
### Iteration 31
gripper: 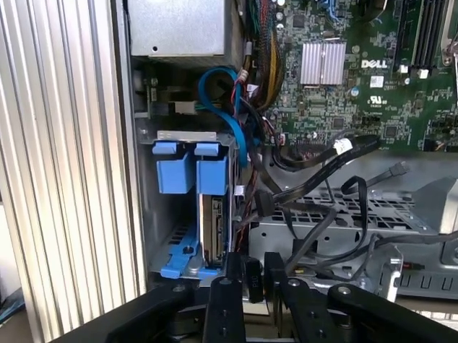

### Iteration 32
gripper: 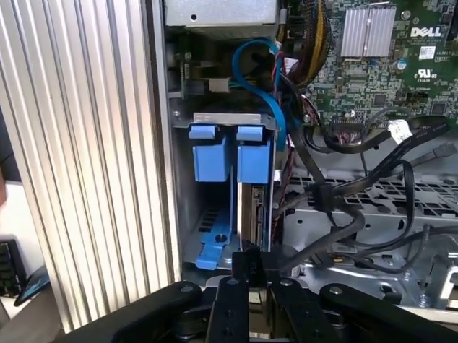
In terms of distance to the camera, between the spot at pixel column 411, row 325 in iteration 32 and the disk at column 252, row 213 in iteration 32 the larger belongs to the disk at column 252, row 213 in iteration 32.

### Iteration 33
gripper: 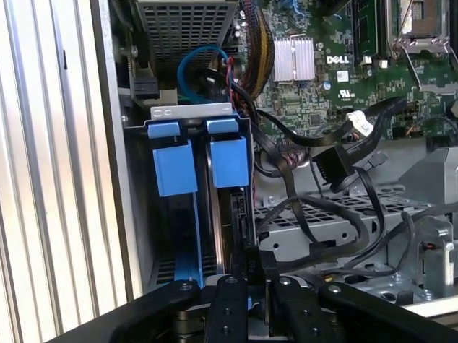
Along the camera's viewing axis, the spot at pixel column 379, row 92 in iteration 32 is 11.4 inches out.
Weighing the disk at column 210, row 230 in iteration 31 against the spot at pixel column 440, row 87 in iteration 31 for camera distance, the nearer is the disk at column 210, row 230 in iteration 31.

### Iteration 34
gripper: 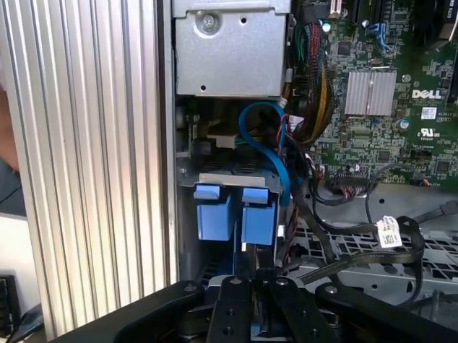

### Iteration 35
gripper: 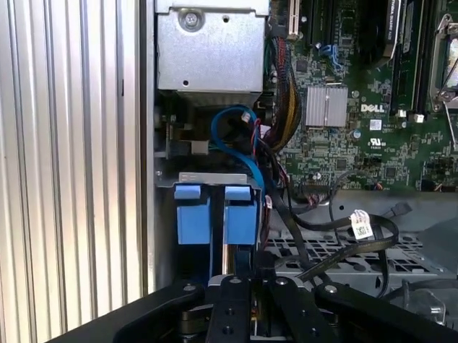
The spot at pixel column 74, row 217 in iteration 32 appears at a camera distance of 16.9 inches.
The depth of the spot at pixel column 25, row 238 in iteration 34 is 22.3 inches.
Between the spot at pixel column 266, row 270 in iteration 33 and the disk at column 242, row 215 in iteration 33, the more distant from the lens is the disk at column 242, row 215 in iteration 33.
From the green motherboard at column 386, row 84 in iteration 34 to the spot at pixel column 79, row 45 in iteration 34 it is 13.9 inches.
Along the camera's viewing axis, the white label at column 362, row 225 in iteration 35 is 8.3 inches out.
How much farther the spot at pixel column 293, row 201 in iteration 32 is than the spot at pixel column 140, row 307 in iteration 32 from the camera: 6.7 inches.
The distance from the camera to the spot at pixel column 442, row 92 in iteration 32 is 11.1 inches.
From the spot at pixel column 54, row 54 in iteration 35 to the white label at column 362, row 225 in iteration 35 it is 14.4 inches.
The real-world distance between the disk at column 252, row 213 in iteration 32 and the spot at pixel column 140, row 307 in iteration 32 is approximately 5.0 inches.
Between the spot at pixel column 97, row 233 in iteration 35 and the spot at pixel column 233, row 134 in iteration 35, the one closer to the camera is the spot at pixel column 233, row 134 in iteration 35.
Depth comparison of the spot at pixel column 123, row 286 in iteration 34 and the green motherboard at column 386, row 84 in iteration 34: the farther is the spot at pixel column 123, row 286 in iteration 34.
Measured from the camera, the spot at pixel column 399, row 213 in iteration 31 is 12.0 inches away.
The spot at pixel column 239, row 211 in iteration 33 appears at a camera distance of 6.7 inches.
